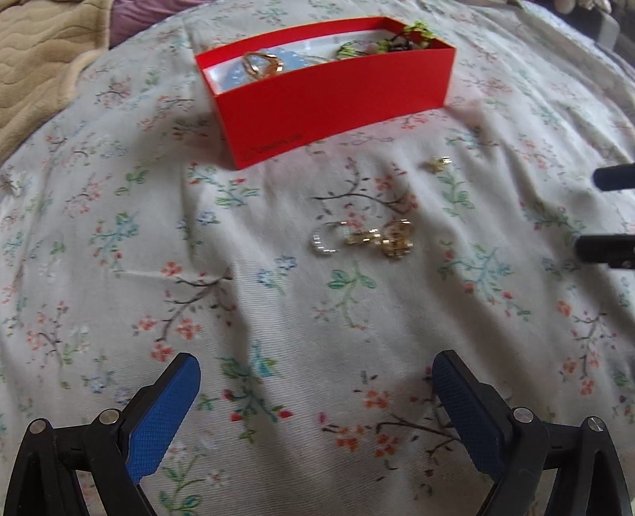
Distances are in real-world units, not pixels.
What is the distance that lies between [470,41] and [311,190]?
356 millimetres

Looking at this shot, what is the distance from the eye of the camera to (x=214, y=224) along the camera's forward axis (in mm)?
147

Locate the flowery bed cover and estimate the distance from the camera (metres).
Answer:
(119, 246), 0.149 metres

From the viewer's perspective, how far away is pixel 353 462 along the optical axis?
0.10m

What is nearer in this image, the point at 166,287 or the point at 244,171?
the point at 166,287

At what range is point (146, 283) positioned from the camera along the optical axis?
5.37 inches

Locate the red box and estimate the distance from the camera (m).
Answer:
[333, 99], 0.164 m

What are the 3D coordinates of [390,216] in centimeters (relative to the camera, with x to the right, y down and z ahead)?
(3.9, -2.7, 15.2)

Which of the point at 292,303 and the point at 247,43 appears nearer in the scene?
the point at 292,303

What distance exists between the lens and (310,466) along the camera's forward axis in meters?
0.09

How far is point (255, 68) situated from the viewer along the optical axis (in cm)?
16.5

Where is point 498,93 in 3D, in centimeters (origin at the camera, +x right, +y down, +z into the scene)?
(17.6, -16.9, 20.8)

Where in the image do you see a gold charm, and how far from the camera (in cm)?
(391, 240), 14.5 cm

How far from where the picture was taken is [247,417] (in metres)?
0.11

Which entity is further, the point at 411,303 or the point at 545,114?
the point at 545,114

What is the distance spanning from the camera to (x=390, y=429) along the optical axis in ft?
0.33

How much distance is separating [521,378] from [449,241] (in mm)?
78

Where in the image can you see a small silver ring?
(326,241)

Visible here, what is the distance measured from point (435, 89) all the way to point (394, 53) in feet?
0.19

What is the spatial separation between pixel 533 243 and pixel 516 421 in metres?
0.12

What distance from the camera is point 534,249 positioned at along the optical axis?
0.14m
